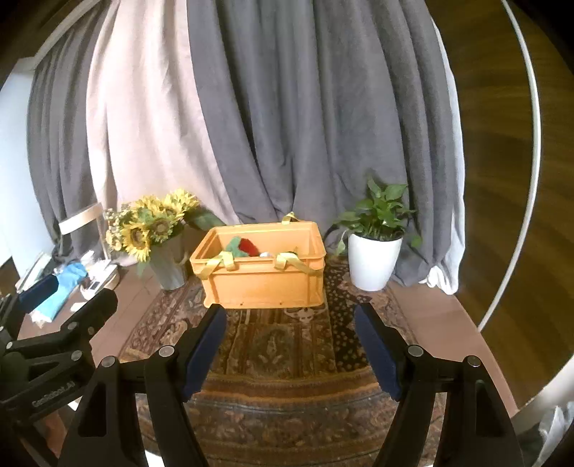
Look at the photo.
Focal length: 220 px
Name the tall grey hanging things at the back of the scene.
Curtains
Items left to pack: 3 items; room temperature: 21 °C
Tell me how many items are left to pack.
There are 3 items left to pack.
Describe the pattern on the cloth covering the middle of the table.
It has an ornate, floral-looking pattern in brown and dark tones.
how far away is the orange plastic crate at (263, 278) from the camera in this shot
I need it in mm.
478
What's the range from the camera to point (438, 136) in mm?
374
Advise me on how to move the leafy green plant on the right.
Hold it by its white pot and keep it upright, without pulling on the leaves.
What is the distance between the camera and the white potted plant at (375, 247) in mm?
478
